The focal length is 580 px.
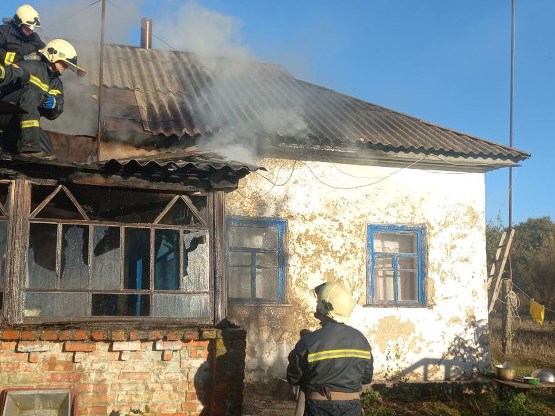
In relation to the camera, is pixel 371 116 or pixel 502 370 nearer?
pixel 502 370

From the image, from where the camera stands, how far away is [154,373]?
581 cm

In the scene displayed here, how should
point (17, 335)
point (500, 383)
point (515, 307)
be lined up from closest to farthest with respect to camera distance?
point (17, 335) < point (500, 383) < point (515, 307)

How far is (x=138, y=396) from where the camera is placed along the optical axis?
18.8 feet

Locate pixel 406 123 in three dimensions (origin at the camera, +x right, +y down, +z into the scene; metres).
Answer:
(2.50, -1.65, 11.54)

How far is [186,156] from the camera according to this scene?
7441 mm

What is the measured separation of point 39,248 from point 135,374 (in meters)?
3.39

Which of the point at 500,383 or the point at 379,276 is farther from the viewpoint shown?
the point at 379,276

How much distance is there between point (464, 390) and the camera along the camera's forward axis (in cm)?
1012

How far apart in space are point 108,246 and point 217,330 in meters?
3.31

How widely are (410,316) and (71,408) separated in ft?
21.0

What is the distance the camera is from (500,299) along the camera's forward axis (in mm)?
14681

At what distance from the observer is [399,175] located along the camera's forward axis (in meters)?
10.4

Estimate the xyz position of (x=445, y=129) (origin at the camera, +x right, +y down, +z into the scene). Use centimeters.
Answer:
(325, -153, 1155)

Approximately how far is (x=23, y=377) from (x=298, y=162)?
561 centimetres

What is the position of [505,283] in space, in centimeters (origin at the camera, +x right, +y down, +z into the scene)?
(505, 167, 1341)

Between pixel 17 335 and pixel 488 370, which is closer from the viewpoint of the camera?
pixel 17 335

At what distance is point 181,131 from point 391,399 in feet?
17.6

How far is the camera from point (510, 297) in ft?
43.1

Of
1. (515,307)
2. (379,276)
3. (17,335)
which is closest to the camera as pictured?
(17,335)

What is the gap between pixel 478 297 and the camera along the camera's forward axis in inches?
420

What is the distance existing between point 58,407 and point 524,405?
6.51 m

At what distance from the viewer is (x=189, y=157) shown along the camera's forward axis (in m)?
7.20
